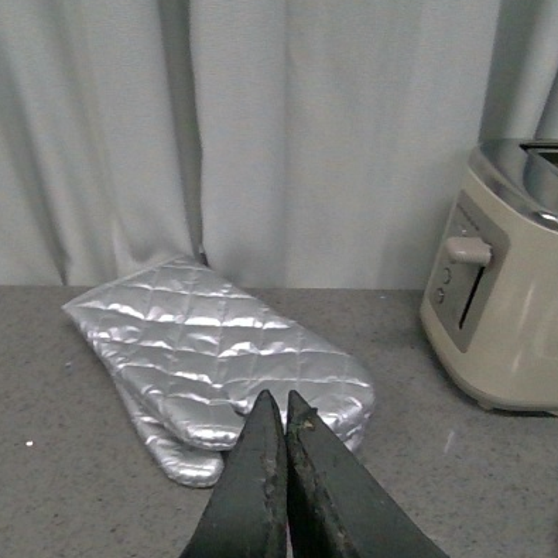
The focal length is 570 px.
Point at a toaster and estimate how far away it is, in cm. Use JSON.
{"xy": [545, 311], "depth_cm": 40.2}
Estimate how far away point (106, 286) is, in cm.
55.1
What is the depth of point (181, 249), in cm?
59.3
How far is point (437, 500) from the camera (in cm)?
40.3
